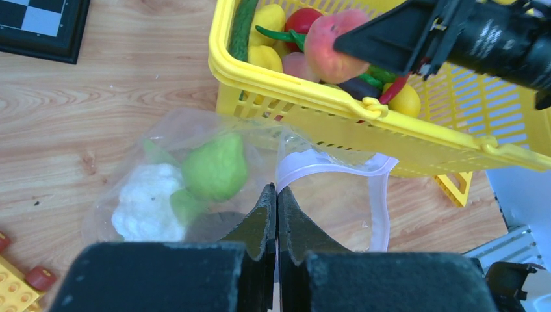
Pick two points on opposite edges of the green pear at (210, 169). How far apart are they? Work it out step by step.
Actual size ≈ 7.6 cm
Endpoints: (183, 175), (246, 163)
Size in the image = √((246 - 183)² + (175 - 163)²) = 64 px
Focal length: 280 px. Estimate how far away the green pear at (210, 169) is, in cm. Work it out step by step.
Distance from the camera = focal length · actual size / size in the image = 280 · 7.6 / 64 = 33.2 cm
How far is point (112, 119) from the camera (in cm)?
39.2
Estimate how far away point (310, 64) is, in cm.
31.9
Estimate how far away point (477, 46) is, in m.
0.25
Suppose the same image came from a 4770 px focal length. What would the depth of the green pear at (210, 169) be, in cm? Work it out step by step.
Distance from the camera = focal length · actual size / size in the image = 4770 · 7.6 / 64 = 566.4 cm
